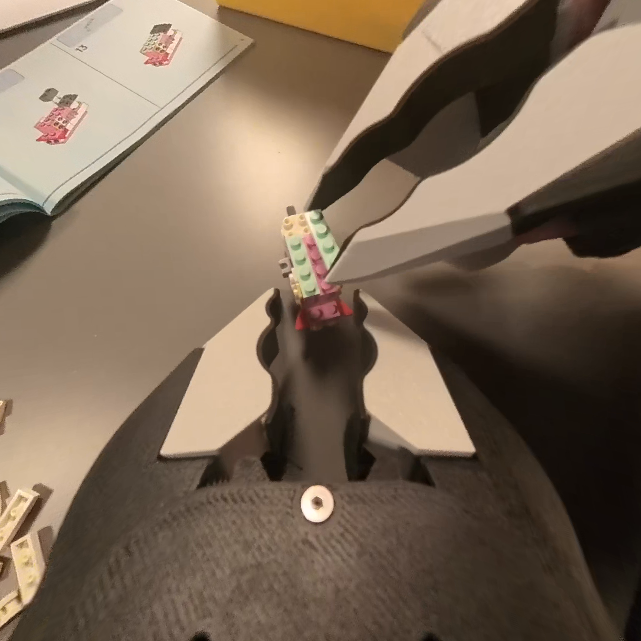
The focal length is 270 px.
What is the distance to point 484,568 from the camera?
0.140ft

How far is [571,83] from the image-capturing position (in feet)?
0.198

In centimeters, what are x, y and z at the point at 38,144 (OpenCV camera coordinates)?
(-18.4, -11.5, 17.6)

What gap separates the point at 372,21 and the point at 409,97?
180mm

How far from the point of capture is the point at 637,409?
0.460ft

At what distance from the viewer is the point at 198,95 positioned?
0.195 metres

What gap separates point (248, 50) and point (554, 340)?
295 millimetres

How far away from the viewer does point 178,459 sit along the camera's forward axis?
0.202ft

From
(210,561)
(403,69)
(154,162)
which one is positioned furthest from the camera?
(154,162)

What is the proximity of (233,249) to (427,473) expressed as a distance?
0.149 m

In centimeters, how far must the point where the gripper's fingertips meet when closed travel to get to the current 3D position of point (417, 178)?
10.5

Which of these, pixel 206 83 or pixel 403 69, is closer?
pixel 403 69

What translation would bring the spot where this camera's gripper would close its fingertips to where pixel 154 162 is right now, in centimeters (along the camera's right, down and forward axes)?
(-11.0, -8.9, 2.6)

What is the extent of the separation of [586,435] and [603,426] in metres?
0.011

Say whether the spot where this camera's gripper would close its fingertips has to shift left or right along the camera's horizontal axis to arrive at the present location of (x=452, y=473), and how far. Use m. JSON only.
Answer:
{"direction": "right", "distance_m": 0.029}

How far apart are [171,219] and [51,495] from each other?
15.3 cm

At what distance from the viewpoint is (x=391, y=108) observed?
0.090 meters

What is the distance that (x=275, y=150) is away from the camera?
0.600ft

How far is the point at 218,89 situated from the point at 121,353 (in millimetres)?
197

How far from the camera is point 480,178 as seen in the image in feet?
0.230

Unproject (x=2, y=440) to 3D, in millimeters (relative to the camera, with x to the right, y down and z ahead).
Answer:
(-154, 58, 130)

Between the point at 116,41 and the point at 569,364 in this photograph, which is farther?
the point at 116,41

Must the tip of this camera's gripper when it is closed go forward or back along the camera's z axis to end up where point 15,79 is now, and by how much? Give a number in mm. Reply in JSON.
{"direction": "forward", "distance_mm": 40}

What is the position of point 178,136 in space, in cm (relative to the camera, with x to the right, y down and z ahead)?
(-9.7, -12.6, 18.5)

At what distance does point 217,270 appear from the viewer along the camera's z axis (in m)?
0.158

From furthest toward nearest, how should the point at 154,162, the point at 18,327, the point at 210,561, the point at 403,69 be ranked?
the point at 154,162 > the point at 18,327 > the point at 403,69 > the point at 210,561

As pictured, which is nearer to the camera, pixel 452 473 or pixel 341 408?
pixel 452 473
